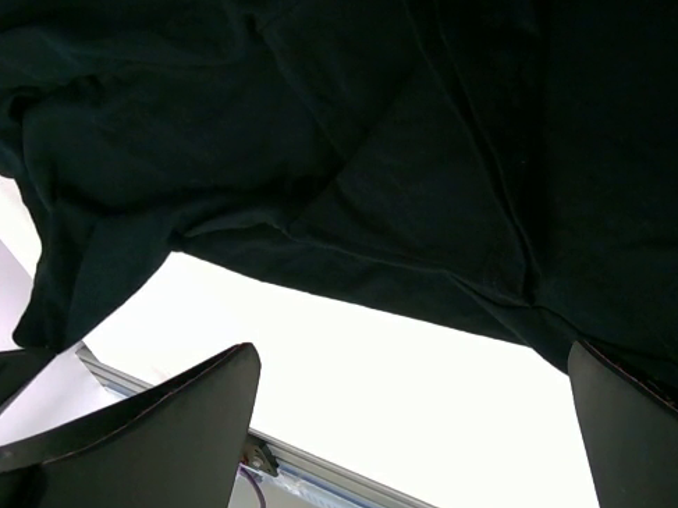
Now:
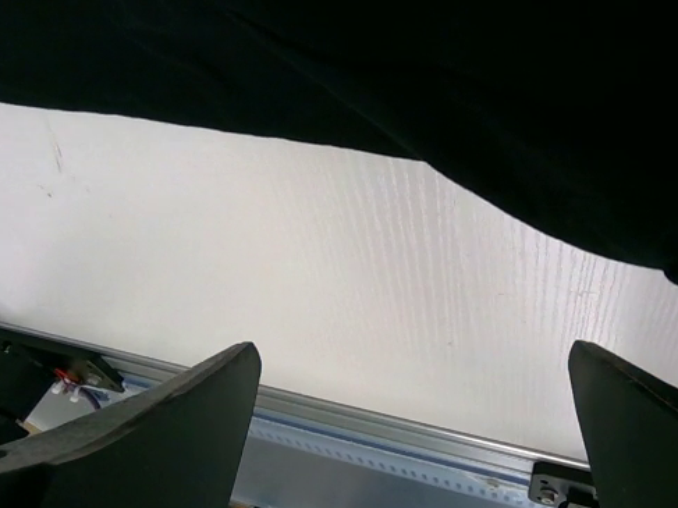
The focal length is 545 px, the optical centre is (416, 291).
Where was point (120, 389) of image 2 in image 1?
[274, 473]
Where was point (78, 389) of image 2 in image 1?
[240, 468]
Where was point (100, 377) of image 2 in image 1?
[262, 461]
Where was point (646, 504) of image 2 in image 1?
on the gripper
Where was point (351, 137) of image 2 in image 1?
[486, 328]
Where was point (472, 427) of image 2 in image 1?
out of view
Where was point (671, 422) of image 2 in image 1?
on the gripper
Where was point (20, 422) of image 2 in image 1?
hidden
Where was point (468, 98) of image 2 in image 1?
[560, 325]
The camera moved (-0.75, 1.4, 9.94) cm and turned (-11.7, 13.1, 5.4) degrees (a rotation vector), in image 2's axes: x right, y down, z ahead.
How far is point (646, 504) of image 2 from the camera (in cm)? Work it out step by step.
In image 1: it moves with the camera, so can't triangulate
Depth ≈ 10.2 cm
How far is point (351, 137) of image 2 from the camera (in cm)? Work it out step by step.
In image 1: (486, 328)
Lens distortion: small
Corrected for the turn = (486, 328) rotated by (11.7, -13.1, -5.4) degrees = (359, 215)
Shift in y = 215 - 137 = 78 px
Pixels from centre = 215 - 291 = -76 px
Depth = (focal length × move down - pixels from centre × move ahead) / shift = (545 × 1.4 - (-76) × 9.94) / 78 = (763 - (-755.44)) / 78 = 1518.44 / 78 = 19.5 cm
